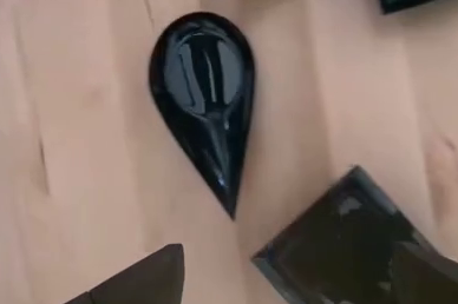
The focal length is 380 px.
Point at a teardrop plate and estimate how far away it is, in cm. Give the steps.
Position in the image: (204, 85)
Endpoints: (162, 114), (250, 114)
Size in pixels = 250 - 162 = 88 px
Physical size ≈ 3.9 cm
Depth = focal length × physical size / size in pixels = 380 × 3.9 / 88 = 16.8 cm
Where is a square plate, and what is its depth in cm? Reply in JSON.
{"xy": [345, 262], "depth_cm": 16.9}
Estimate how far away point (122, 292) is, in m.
0.07
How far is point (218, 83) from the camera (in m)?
0.17
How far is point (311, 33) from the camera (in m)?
0.18
